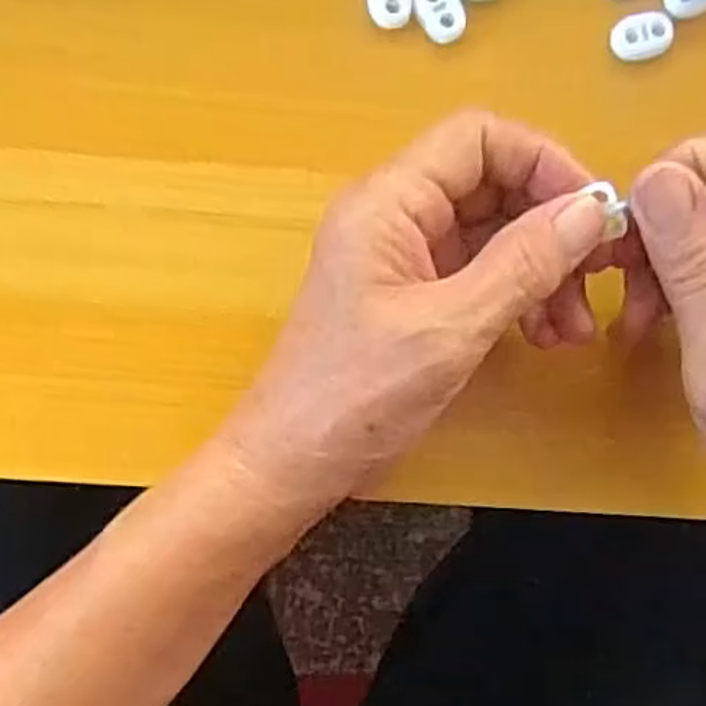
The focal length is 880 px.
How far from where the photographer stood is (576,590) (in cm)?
44.7

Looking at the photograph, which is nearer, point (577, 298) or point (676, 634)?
point (577, 298)

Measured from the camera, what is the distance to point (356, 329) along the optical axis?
0.246 metres

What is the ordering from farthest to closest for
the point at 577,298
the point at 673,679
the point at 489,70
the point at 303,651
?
1. the point at 303,651
2. the point at 673,679
3. the point at 489,70
4. the point at 577,298

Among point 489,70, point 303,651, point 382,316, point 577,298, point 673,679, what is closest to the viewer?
point 382,316

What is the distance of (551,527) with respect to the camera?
45.5cm

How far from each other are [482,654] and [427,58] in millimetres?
292

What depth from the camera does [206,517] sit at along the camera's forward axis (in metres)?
0.254

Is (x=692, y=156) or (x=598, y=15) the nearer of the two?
(x=692, y=156)

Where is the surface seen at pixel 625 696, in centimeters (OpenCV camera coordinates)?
(14.0, 17.7, 43.2)

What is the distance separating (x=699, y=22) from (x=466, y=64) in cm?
8.8

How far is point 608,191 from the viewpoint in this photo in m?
0.262

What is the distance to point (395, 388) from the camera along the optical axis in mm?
241

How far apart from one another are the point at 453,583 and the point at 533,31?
0.891 ft

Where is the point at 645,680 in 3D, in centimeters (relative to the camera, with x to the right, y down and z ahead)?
(15.0, 16.8, 43.1)

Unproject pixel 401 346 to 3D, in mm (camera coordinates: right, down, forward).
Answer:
(13, -1, 241)

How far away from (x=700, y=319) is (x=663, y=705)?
10.60 inches

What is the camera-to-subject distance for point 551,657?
0.442m

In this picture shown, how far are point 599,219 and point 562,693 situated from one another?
279mm

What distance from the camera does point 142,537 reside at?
254 millimetres

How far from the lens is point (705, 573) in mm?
428

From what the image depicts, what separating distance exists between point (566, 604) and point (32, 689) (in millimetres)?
290
